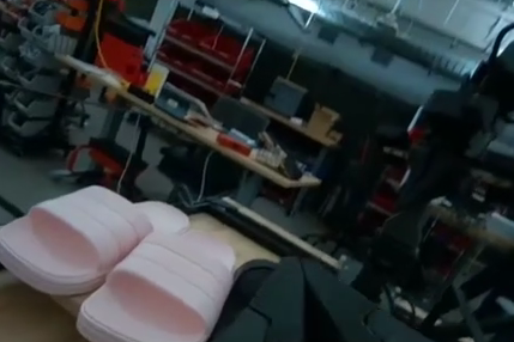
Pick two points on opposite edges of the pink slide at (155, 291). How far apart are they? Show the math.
True size ≈ 9.5 cm
Edges: (112, 272), (216, 319)
Apparent size = √((216 - 112)² + (319 - 272)²) = 114 px
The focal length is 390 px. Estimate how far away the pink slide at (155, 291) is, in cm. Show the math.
Depth = focal length × true size / apparent size = 390 × 9.5 / 114 = 32.5 cm
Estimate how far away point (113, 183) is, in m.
2.875
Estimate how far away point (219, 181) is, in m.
2.793
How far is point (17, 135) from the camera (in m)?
2.920
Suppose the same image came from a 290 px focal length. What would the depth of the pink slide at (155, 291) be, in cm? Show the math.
Depth = focal length × true size / apparent size = 290 × 9.5 / 114 = 24.2 cm
